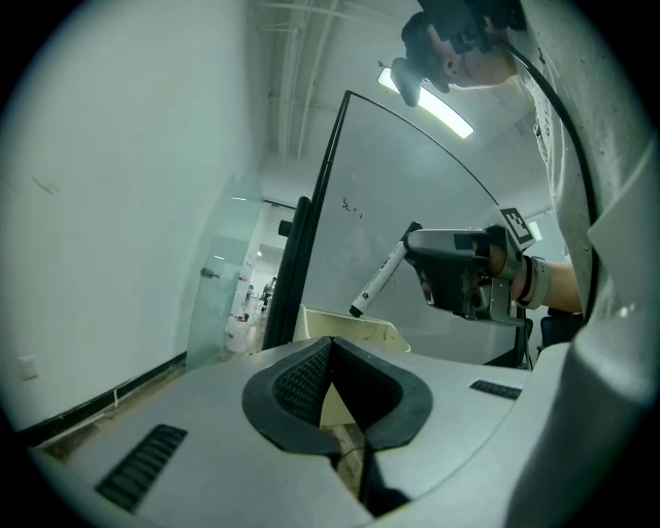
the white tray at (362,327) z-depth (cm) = 18.8
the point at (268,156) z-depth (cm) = 267.7
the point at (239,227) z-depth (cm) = 206.2
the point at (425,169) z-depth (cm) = 43.0
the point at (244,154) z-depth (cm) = 177.2
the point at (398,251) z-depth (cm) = 17.5
